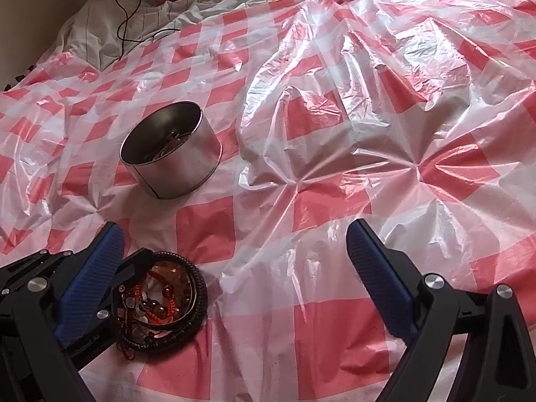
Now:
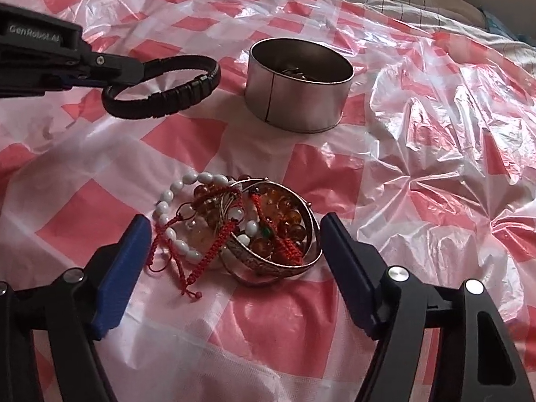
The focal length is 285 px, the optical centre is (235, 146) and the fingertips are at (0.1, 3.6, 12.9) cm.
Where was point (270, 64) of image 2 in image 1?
[150, 144]
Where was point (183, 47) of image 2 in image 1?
[95, 160]
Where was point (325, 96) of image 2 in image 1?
[186, 153]
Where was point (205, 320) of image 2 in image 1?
[132, 371]
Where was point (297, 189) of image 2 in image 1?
[185, 249]
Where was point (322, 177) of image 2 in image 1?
[201, 230]
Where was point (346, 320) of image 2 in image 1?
[222, 353]
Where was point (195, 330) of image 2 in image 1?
[129, 379]
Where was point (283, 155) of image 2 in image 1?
[170, 226]
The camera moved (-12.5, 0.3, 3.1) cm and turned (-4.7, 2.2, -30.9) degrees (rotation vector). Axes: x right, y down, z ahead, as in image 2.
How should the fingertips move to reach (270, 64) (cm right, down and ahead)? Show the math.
Same point in image 1: (150, 144)
Lens distortion: small
Corrected for the turn = (150, 144) rotated by (4.7, -2.2, 30.9) degrees = (157, 74)
Shift in x = 157 − 270 = -113 px
Pixels from centre = 157 − 235 = -78 px
Depth = (focal length × move right − pixels from centre × move ahead) / shift = (285 × (-12.5) − (-78) × 3.1) / (-113) = (-3562.5 − (-241.8)) / (-113) = -3320.7 / (-113) = 29.4 cm
Right of the camera ≈ 3.8 cm
Down from the camera ≈ -8.8 cm
From the fingertips = (right, down, depth) − fingertips = (3.8, -8.8, 29.4) − (0.1, 3.6, 12.9) = (3.7, -12.4, 16.5) cm
Between the fingers? no
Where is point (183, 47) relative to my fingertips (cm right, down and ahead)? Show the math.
Same point in image 1: (95, 160)
Lens distortion: too large to triangulate
Depth ≈ 33.3 cm
Right of the camera ≈ -6.4 cm
Down from the camera ≈ -12.3 cm
From the fingertips = (right, down, depth) − fingertips = (-6.4, -12.3, 33.3) − (0.1, 3.6, 12.9) = (-6.5, -15.9, 20.4) cm
Between the fingers? no
